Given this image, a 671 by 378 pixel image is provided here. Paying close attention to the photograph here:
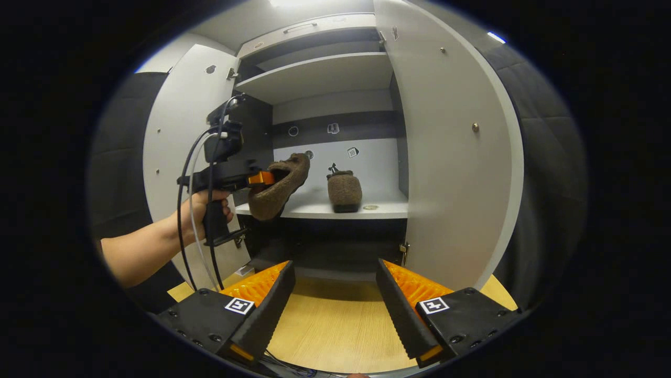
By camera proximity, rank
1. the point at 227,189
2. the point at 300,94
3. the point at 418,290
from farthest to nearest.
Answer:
the point at 300,94
the point at 227,189
the point at 418,290

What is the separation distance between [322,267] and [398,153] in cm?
48.1

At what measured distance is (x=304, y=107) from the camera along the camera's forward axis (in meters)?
0.58

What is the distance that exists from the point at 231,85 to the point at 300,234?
66.7 cm

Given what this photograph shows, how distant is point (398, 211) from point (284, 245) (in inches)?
16.41

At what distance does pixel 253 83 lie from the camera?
0.37 meters

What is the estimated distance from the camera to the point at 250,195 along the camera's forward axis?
0.929 ft

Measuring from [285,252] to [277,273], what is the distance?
433 mm

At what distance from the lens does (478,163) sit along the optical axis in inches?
4.11

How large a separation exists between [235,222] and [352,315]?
0.44m

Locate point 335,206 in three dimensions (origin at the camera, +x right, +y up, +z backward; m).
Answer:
(-0.003, -0.036, -0.388)

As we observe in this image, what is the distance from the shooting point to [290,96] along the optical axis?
538mm

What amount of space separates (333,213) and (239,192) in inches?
12.21

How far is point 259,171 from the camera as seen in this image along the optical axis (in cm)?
26.6

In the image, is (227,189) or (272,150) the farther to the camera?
(272,150)

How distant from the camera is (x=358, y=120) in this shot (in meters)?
0.56

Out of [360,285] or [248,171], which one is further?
[360,285]

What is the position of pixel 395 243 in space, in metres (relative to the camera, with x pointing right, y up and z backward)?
(0.202, -0.197, -0.528)

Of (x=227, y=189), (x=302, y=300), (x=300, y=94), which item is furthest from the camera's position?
(x=300, y=94)

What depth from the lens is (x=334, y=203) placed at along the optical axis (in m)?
0.37

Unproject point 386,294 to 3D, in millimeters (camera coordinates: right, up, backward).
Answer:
(38, -89, -103)

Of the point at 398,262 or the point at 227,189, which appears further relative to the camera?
the point at 398,262

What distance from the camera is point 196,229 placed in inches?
7.09
